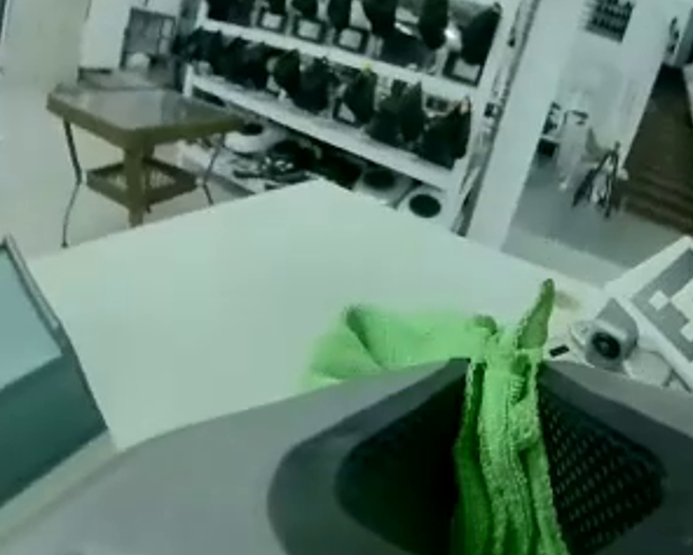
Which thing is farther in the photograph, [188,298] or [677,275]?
[188,298]

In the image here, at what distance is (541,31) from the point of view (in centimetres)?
135.9

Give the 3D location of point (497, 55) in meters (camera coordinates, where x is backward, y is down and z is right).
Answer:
(-1.198, -0.933, 0.585)

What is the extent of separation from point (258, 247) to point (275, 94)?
1847 millimetres

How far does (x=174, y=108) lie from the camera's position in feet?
4.729

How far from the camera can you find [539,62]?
56.57 inches

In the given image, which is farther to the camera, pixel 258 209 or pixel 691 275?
pixel 258 209

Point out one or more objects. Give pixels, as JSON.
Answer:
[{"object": "staircase", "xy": [661, 148]}]

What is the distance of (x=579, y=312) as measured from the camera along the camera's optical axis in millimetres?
433

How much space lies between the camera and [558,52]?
1378 mm

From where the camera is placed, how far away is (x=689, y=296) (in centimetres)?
13.1

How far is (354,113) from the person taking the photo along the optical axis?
63.18 inches

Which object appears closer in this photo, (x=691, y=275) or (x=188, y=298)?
(x=691, y=275)

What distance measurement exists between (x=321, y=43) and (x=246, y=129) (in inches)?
32.93

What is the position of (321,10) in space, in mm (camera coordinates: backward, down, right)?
(-1599, -1361, -230)

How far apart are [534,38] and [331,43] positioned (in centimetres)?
112.6

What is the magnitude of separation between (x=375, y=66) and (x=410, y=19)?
378mm

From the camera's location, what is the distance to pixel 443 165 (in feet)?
5.237
